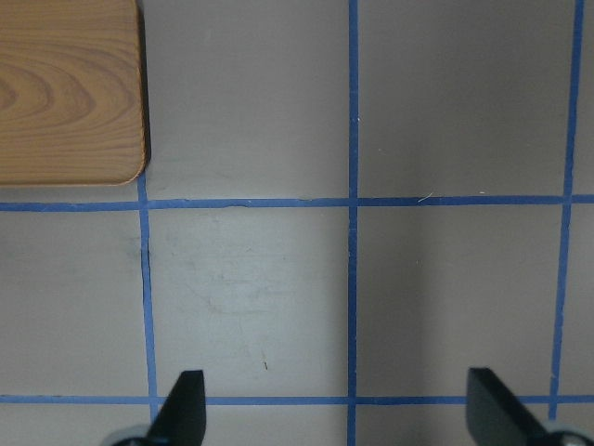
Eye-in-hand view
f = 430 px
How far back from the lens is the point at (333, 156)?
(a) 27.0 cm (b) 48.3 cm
b
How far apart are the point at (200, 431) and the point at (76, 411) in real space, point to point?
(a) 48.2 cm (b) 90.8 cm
a
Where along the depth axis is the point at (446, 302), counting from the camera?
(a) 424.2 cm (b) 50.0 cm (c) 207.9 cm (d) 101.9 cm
b
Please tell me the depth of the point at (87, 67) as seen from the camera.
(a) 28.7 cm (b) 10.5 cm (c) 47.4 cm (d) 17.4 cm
c
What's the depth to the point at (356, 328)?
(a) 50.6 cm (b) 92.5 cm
a
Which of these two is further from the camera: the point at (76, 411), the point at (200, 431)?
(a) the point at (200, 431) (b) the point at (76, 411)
b
